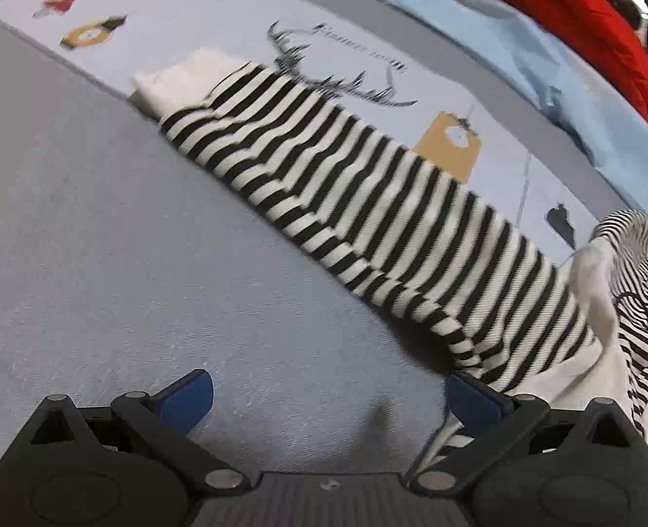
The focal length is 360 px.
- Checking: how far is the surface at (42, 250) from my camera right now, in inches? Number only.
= 7.3
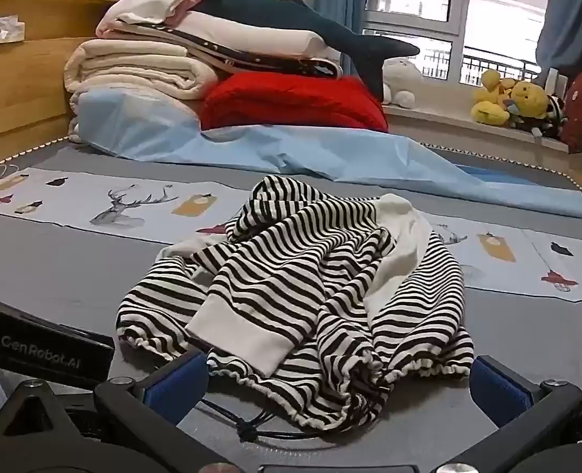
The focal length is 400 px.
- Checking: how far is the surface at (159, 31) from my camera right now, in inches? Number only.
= 54.6
